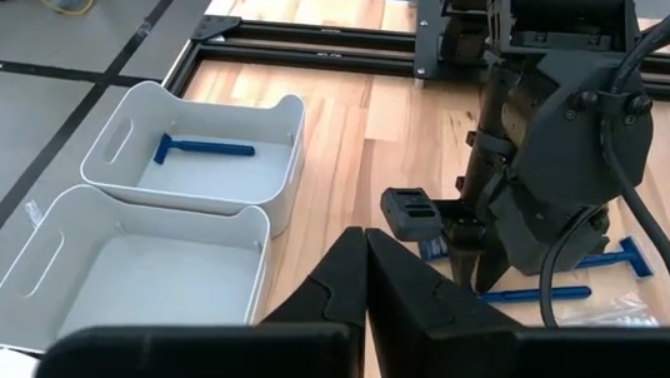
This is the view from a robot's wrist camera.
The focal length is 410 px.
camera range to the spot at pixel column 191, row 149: 46.7 centimetres
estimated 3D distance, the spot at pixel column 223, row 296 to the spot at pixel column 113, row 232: 13.4 centimetres
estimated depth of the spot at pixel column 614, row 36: 22.4 centimetres
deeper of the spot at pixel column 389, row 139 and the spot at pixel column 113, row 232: The spot at pixel column 389, row 139
